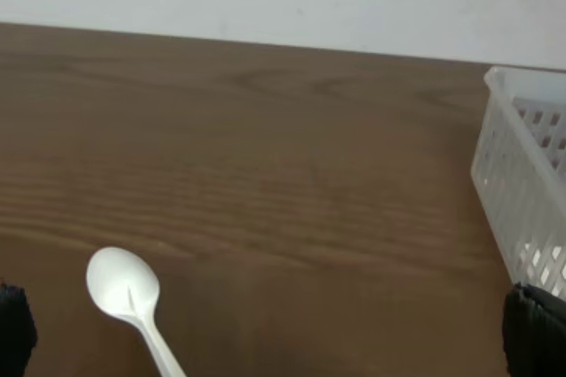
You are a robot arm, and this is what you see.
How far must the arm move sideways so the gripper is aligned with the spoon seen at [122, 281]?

8.0 centimetres left

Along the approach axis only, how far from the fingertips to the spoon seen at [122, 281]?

15.4 centimetres

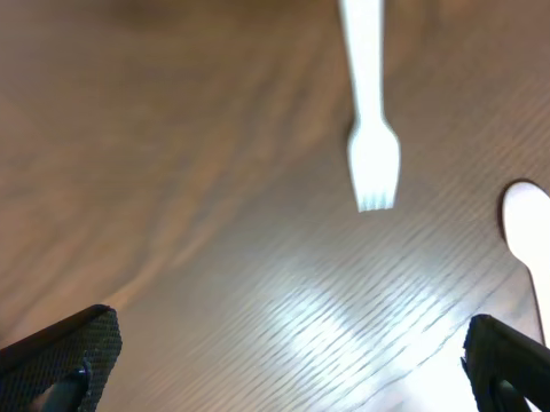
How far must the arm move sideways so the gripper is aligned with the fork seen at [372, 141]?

4.9 centimetres right

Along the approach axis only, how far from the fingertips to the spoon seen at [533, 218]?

13.3 centimetres

